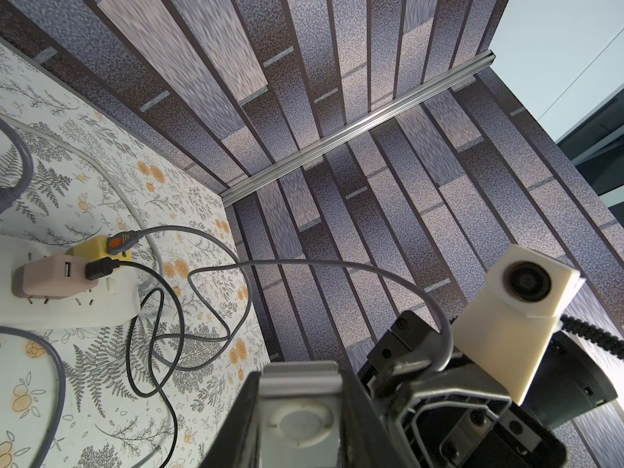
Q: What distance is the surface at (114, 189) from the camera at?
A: 15.9 in.
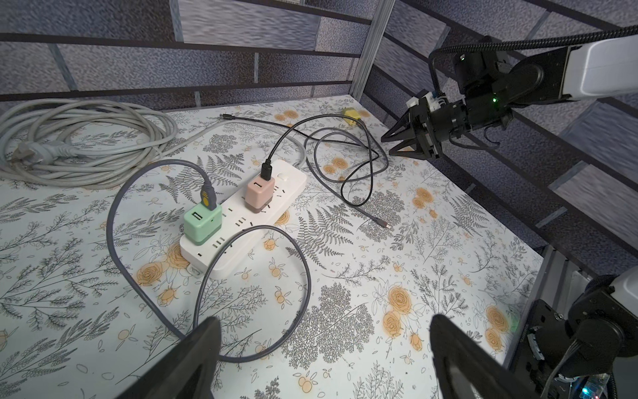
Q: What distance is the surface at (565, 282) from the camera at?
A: 19.1 in.
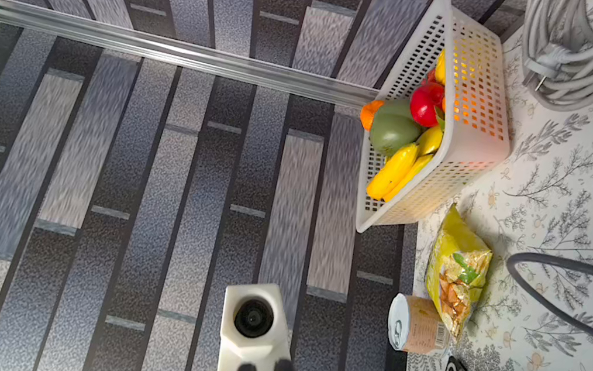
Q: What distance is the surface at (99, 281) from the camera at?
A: 27.8 in.
